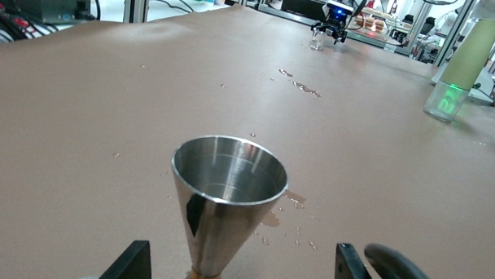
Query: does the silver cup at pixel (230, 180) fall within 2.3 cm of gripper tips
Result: no
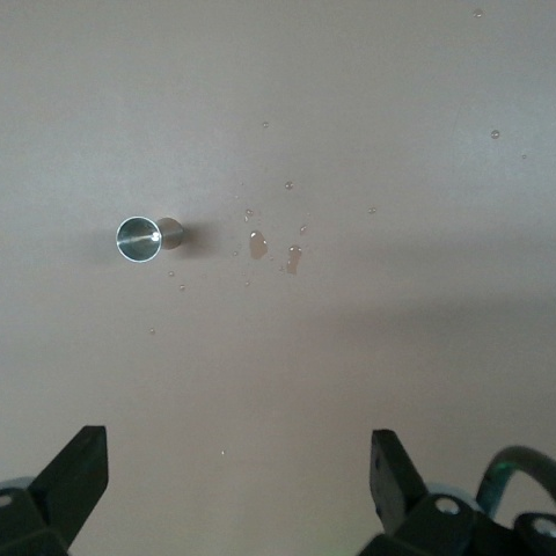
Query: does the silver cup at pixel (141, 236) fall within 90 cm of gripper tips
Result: yes
